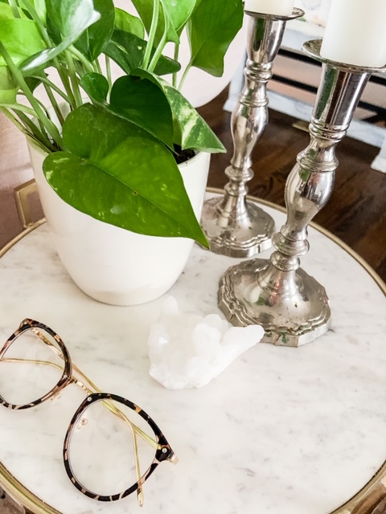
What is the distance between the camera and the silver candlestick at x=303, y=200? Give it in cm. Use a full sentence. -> The camera sees the silver candlestick at x=303, y=200 at a depth of 51.6 centimetres.
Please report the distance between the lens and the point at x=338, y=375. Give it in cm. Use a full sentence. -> In camera coordinates, the point at x=338, y=375 has a depth of 53.9 centimetres.
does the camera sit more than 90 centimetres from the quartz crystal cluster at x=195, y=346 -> No
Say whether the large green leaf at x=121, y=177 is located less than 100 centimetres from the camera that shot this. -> Yes
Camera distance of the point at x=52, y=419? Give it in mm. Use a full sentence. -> The point at x=52, y=419 appears at a camera distance of 491 millimetres.
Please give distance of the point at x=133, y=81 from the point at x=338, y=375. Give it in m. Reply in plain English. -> Straight-line distance, the point at x=133, y=81 to the point at x=338, y=375: 0.262 metres.
